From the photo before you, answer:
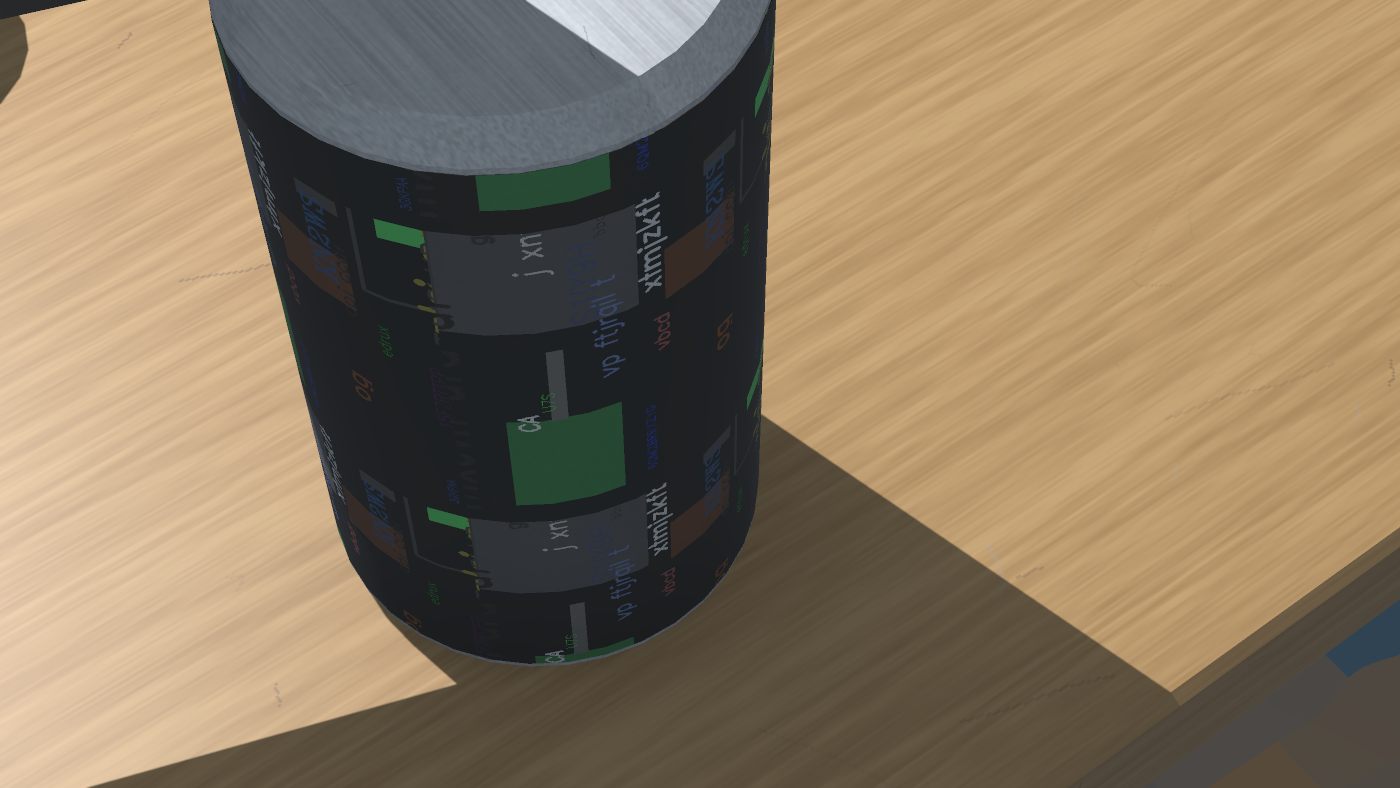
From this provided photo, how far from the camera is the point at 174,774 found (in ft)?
1.120

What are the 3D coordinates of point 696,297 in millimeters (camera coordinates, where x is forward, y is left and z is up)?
(288, 0, 12)

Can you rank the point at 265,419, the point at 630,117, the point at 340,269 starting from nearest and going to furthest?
the point at 630,117, the point at 340,269, the point at 265,419

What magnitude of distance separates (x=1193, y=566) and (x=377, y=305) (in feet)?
0.479

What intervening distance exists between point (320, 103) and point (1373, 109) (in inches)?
8.91

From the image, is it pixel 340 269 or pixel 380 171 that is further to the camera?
pixel 340 269

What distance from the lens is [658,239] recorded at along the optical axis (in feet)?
0.895

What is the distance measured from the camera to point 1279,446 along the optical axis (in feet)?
1.226

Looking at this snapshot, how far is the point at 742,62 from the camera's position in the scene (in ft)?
0.866

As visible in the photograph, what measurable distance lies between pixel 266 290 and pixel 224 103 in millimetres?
43

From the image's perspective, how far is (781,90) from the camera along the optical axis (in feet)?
1.367

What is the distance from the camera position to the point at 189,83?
0.418 meters

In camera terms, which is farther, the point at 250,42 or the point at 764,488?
the point at 764,488

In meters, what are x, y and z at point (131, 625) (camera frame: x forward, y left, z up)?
(0.355, 0.086, -0.035)

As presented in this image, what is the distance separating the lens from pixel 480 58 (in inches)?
10.11

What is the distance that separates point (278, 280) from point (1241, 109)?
190 millimetres

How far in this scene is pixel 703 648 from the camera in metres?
0.353
